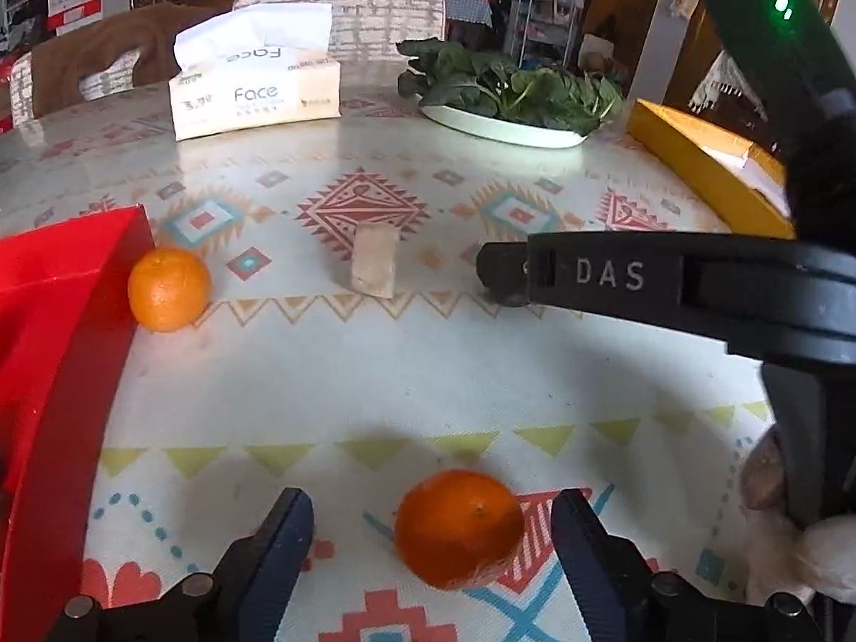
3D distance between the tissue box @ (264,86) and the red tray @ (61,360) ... 278 mm
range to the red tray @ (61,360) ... 102 mm
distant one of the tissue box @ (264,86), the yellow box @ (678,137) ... the yellow box
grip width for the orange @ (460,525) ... 32 mm
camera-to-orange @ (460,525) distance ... 102 mm
